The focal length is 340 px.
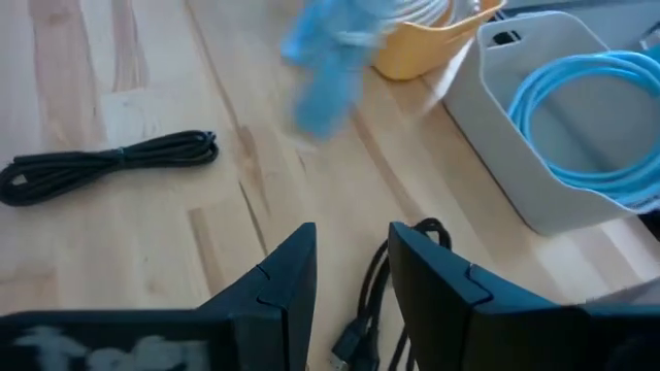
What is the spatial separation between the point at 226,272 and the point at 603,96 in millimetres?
390

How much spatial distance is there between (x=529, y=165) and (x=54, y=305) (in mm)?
364

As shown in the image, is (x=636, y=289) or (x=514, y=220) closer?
(x=636, y=289)

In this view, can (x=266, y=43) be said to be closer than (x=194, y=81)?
No

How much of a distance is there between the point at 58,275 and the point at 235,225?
117 millimetres

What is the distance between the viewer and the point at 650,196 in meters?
0.257

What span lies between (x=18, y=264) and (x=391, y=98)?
331 mm

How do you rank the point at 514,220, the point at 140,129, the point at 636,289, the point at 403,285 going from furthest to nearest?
the point at 514,220, the point at 140,129, the point at 636,289, the point at 403,285

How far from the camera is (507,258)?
0.947 ft

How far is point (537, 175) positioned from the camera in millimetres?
278

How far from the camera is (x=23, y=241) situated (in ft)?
0.733

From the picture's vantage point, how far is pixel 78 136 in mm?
265

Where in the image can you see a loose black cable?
[367,299]

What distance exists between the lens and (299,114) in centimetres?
31.0

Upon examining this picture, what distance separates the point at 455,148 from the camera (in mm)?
334

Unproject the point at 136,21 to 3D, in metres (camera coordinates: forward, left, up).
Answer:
(0.331, 0.192, 0.164)

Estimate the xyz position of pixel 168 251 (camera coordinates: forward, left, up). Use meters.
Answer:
(0.238, 0.115, -0.048)

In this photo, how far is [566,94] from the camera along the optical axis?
36.1 cm
